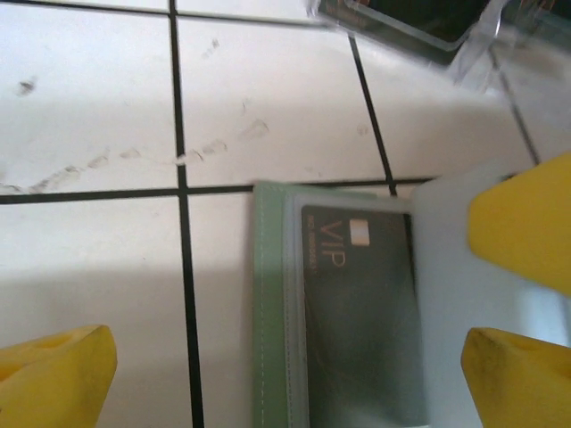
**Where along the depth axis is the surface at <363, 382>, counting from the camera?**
approx. 133 mm

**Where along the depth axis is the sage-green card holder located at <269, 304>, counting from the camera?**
approx. 140 mm

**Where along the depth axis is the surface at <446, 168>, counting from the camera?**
approx. 187 mm

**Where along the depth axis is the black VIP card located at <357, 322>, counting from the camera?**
approx. 140 mm

